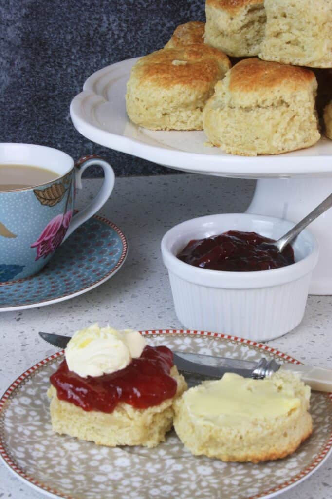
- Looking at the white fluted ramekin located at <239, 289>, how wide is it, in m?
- 0.079 m
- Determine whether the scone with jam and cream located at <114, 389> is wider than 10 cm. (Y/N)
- N
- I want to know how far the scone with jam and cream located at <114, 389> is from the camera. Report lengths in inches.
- 20.5 in
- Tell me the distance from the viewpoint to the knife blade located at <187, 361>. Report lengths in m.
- 0.570 m
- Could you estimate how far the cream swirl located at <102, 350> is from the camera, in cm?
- 52.5 cm
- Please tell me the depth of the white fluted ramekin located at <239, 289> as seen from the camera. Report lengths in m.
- 0.609 m
